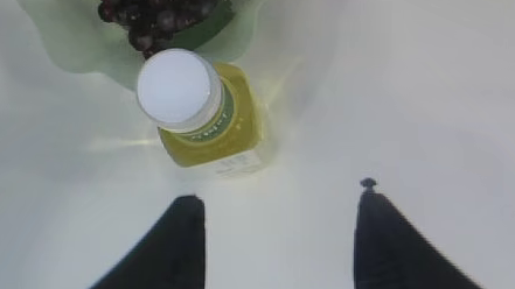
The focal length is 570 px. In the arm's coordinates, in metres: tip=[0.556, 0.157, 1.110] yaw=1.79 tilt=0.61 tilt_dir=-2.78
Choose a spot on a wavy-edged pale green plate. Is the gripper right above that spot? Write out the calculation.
Wavy-edged pale green plate: at (53, 34)
Spot straight below the gripper: (316, 226)
Gap right in the image ≈ -0.207 m
Gap up in the image ≈ 0.148 m
Image right, in the arm's axes = (cos(yaw), sin(yaw)) = (cos(1.79), sin(1.79)) = (-0.217, 0.976)
Image up, in the arm's axes = (-sin(yaw), cos(yaw)) = (-0.976, -0.217)
Move = gap right × image right + gap up × image up = -0.207 × (-0.217, 0.976) + 0.148 × (-0.976, -0.217) = (-0.100, -0.234) m
New position = tip + move = (0.556, 0.157) + (-0.100, -0.234) = (0.456, -0.077) m
Distance to move = √((-0.100)² + (-0.234)²) = 0.254 m
Lined up (within 0.02 m)? 0.254 ≥ 0.02, so no
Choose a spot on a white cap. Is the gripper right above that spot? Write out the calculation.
White cap: at (204, 121)
Spot straight below the gripper: (316, 226)
Gap right in the image ≈ -0.052 m
Gap up in the image ≈ 0.053 m
Image right, in the arm's axes = (cos(yaw), sin(yaw)) = (cos(1.79), sin(1.79)) = (-0.217, 0.976)
Image up, in the arm's axes = (-sin(yaw), cos(yaw)) = (-0.976, -0.217)
Move = gap right × image right + gap up × image up = -0.052 × (-0.217, 0.976) + 0.053 × (-0.976, -0.217) = (-0.040, -0.062) m
New position = tip + move = (0.556, 0.157) + (-0.040, -0.062) = (0.516, 0.095) m
Distance to move = √((-0.040)² + (-0.062)²) = 0.074 m
Lined up (within 0.02 m)? 0.074 ≥ 0.02, so no
